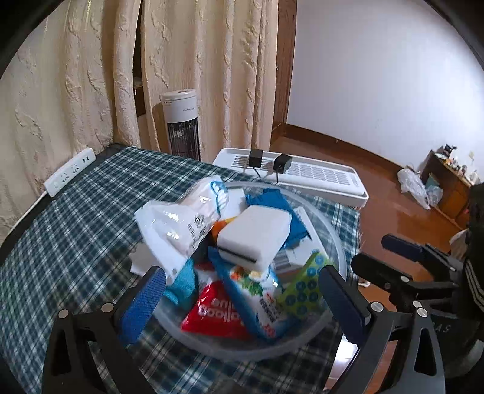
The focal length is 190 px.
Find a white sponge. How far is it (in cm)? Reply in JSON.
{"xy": [249, 242], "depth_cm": 14.4}
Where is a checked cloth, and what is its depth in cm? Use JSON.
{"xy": [89, 216], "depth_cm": 25.4}
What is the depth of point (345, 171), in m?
0.631
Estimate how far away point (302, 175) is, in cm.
58.8
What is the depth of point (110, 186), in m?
0.317
